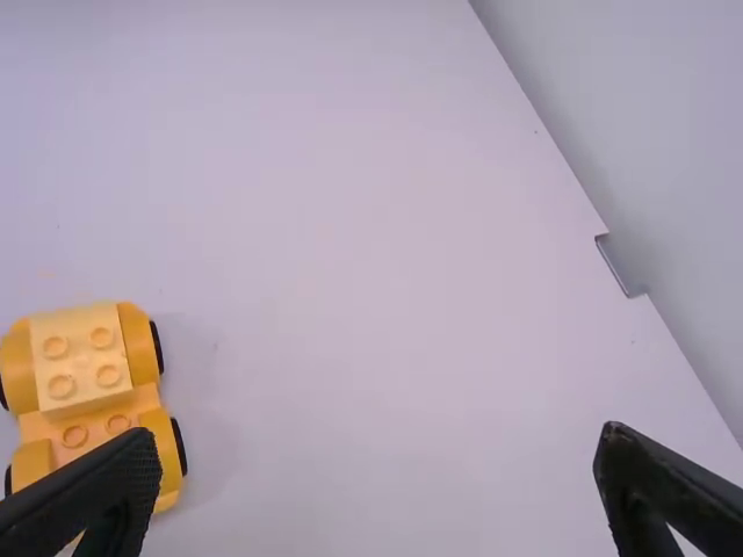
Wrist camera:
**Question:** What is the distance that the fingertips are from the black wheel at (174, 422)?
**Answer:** about 144 mm

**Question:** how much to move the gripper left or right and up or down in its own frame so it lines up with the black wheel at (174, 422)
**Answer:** 90 mm left / 73 mm down

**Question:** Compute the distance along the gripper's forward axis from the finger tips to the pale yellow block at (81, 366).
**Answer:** about 77 mm

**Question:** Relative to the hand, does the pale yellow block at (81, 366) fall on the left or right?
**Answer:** left

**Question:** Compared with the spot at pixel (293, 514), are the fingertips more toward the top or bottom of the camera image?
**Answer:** top

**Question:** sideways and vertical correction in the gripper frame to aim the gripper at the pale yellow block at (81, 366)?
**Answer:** 117 mm left / 35 mm down

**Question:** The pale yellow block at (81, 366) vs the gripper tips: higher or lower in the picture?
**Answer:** higher

